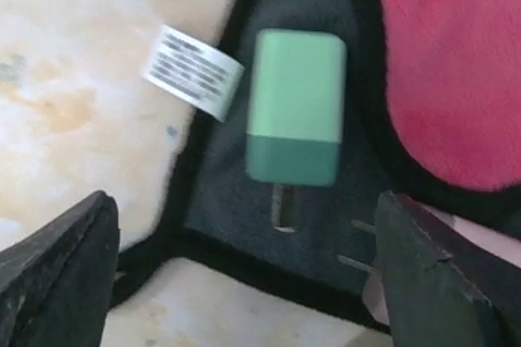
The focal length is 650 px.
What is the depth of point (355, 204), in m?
0.230
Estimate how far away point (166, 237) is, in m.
0.227
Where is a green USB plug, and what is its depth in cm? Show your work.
Location: (301, 59)
Edges: (249, 128), (340, 134)
Apparent size = √((340 − 249)² + (134 − 128)²) = 91 px
Real size ≈ 2.7 cm
Distance from the camera = focal length × real size / apparent size = 650 × 2.7 / 91 = 19.3 cm
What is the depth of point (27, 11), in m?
0.230
